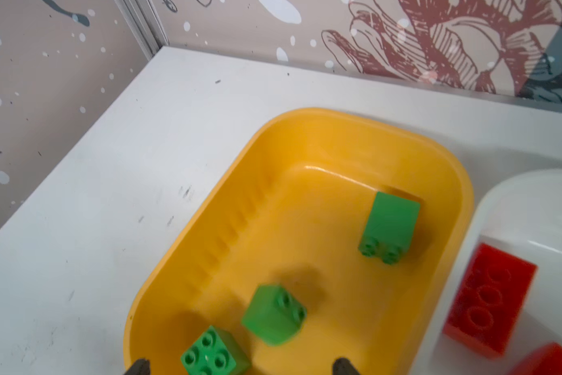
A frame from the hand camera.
Judging by the camera view, is the yellow rounded plastic tub at (276, 227) within 130 mm of the gripper's fingertips, straight-line? Write 1 for yes and 0 for no.
Answer: 0
In the camera view, which horizontal direction from the green lego at (273, 318) is the gripper in?
Answer: left
which way does the green lego at (273, 318) move in the image to get to the yellow rounded plastic tub at (276, 227), up or down?
Answer: up
